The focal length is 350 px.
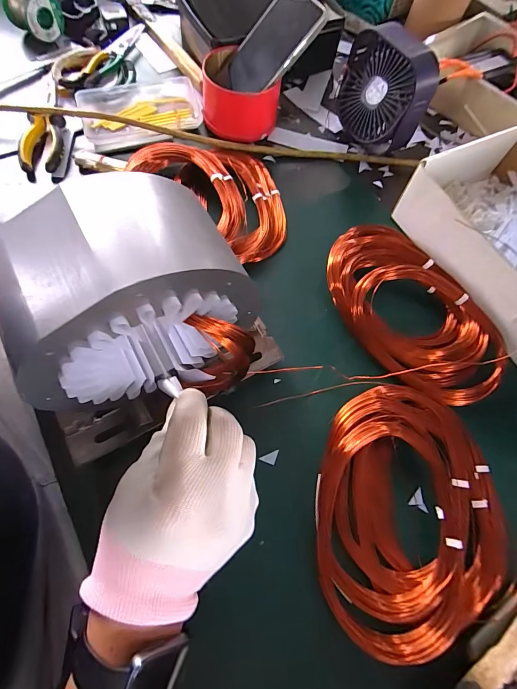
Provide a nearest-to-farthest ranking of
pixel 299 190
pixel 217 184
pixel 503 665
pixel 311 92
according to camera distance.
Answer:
1. pixel 503 665
2. pixel 217 184
3. pixel 299 190
4. pixel 311 92

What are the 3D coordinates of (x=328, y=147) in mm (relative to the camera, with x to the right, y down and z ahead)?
(99, -278, 491)

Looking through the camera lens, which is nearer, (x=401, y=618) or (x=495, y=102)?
(x=401, y=618)

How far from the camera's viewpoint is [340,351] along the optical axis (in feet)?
1.23

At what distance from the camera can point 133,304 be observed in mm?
171

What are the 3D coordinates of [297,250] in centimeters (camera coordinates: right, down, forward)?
(4.6, -11.1, 41.4)

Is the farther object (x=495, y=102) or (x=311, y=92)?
(x=311, y=92)

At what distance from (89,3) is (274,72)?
0.36 metres

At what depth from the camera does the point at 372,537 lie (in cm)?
29.6

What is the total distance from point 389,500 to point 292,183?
0.39 m

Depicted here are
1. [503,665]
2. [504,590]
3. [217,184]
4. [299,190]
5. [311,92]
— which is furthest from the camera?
[311,92]

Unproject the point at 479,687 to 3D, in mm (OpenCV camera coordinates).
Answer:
(149, 230, 244)

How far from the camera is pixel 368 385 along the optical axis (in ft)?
1.14

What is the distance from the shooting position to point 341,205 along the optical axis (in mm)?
446

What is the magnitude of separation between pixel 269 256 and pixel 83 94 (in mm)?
347

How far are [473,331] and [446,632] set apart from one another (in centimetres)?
24.6

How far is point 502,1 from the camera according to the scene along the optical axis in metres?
0.57

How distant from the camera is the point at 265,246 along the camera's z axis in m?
0.41

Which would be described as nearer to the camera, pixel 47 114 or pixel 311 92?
pixel 47 114

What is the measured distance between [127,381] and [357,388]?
21.7 cm

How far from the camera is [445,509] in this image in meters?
0.29

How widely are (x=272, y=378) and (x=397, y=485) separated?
0.15 m

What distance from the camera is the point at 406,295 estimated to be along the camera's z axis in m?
0.41
